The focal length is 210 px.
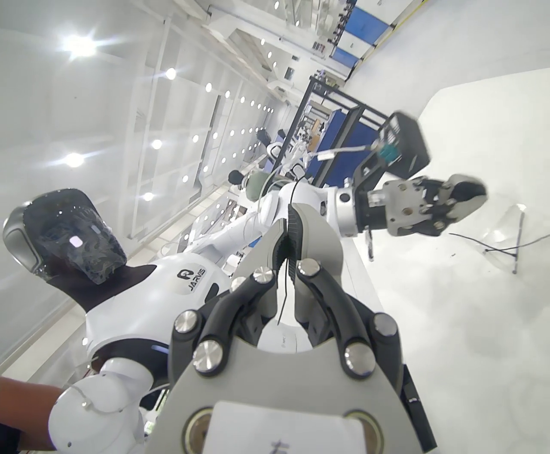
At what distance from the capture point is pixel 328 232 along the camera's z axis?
0.348 feet

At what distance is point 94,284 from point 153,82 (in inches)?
182.05

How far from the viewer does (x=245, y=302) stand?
0.077 m

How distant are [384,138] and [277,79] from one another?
718.0cm

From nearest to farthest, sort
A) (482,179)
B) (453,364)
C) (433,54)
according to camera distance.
(453,364) < (482,179) < (433,54)

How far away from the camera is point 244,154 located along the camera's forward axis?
21.699 ft

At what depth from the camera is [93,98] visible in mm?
2894

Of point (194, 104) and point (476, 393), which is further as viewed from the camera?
point (194, 104)

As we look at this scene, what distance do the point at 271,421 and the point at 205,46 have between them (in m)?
6.118

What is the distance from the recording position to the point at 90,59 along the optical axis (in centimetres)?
259.6

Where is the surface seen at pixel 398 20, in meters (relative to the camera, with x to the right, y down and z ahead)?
(2.269, -3.656, 3.432)

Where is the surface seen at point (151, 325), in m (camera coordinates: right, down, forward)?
(-0.234, 0.201, 0.383)

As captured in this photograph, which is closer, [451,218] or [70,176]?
[451,218]

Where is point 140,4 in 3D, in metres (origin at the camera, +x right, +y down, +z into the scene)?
(-2.033, -3.295, 2.765)

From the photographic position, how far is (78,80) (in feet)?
8.524

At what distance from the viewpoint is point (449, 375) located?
0.978 ft

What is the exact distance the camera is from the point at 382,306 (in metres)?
0.508

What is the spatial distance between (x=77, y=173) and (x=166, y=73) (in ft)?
8.070

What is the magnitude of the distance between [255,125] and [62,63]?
4723mm

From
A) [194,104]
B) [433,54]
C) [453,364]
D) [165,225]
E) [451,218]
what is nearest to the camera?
[451,218]

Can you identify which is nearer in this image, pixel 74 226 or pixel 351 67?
pixel 74 226

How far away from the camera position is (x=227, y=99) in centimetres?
595.7

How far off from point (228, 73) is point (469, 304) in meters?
6.922
